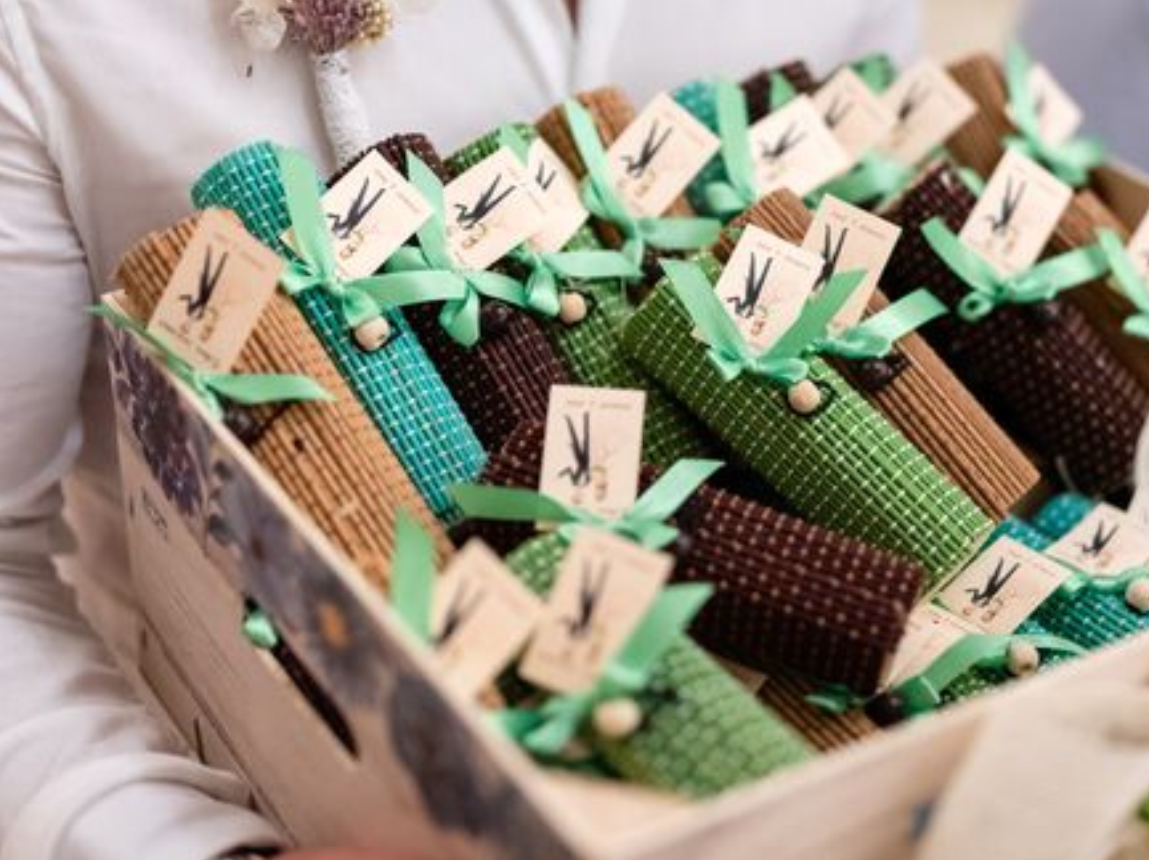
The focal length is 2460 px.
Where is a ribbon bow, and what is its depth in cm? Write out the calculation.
Location: (577, 518)
Opposite edges: (460, 508), (723, 468)
Size in the image = √((723 − 460)² + (508 − 468)²) = 266 px
Physical size ≈ 7.3 cm
Depth = focal length × physical size ÷ size in the image = 2460 × 7.3 ÷ 266 = 67.5 cm
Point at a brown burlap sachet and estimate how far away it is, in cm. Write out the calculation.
Location: (762, 577)
Opposite edges: (486, 471), (900, 635)
Size in the image = √((900 − 486)² + (635 − 471)²) = 445 px
Physical size ≈ 12.6 cm
Depth = focal length × physical size ÷ size in the image = 2460 × 12.6 ÷ 445 = 69.7 cm
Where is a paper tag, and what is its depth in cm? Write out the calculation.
Location: (593, 609)
Opposite edges: (542, 686), (635, 545)
Size in the image = √((635 − 542)² + (686 − 545)²) = 169 px
Physical size ≈ 4.3 cm
Depth = focal length × physical size ÷ size in the image = 2460 × 4.3 ÷ 169 = 62.6 cm
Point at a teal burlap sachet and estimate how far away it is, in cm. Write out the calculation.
Location: (364, 372)
Opposite edges: (224, 157), (457, 516)
Size in the image = √((457 − 224)² + (516 − 157)²) = 428 px
Physical size ≈ 12.7 cm
Depth = focal length × physical size ÷ size in the image = 2460 × 12.7 ÷ 428 = 73.0 cm
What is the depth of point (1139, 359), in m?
0.870
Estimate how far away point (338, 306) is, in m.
0.728
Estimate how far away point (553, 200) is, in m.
0.786
